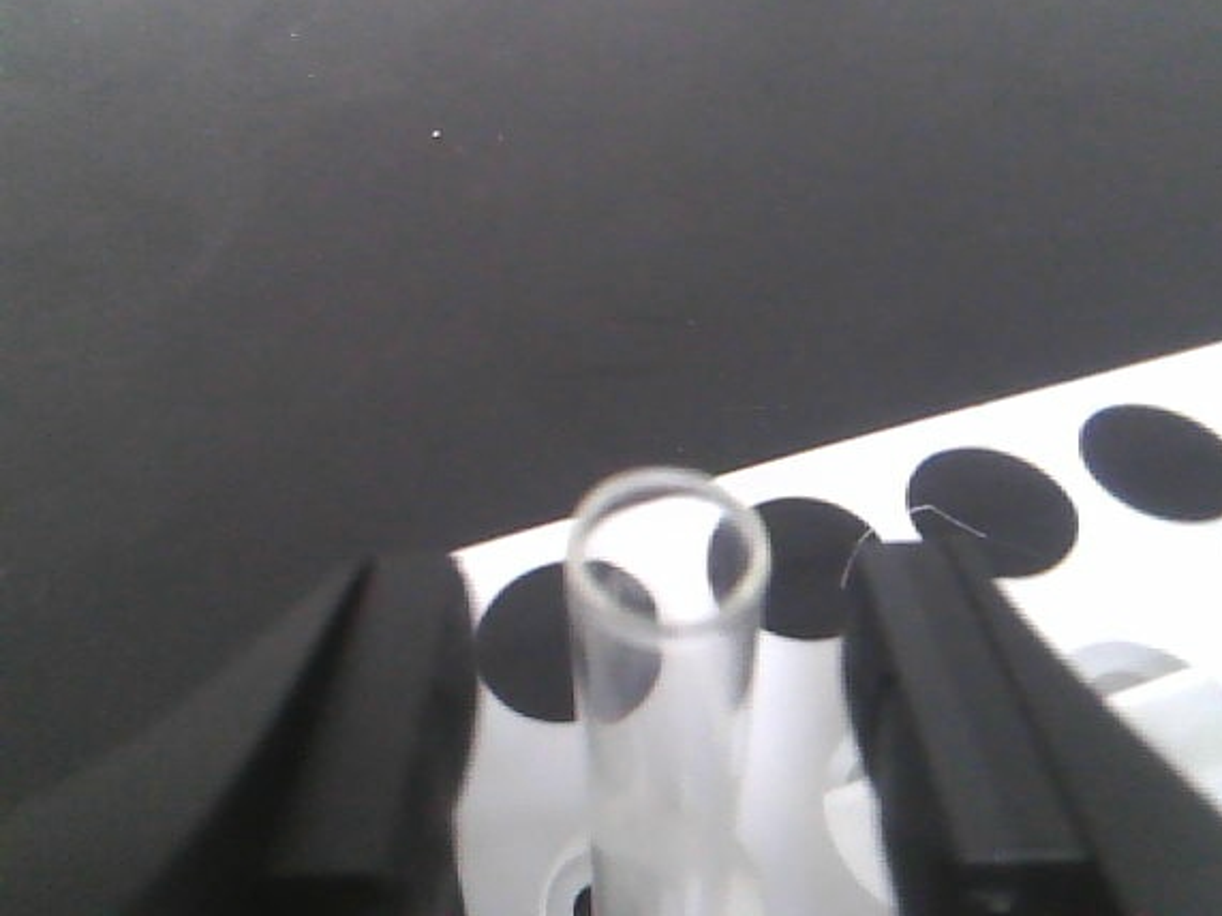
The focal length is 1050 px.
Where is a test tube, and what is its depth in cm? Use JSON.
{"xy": [668, 557], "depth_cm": 9.9}
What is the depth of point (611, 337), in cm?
30.9
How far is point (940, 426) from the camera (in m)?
0.16
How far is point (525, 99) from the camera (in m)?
0.41
